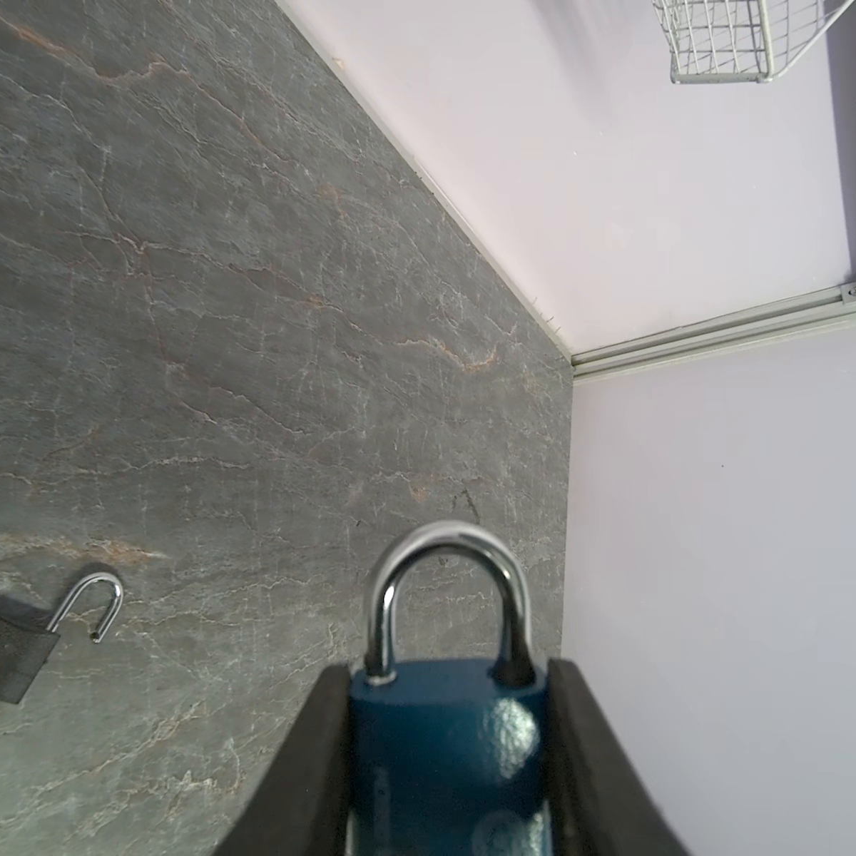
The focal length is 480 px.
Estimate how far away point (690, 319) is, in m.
0.709
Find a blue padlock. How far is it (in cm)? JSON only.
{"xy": [451, 720], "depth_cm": 7.9}
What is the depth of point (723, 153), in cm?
49.0
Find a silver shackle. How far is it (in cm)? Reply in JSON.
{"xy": [451, 536], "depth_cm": 9.1}
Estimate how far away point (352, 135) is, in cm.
44.2
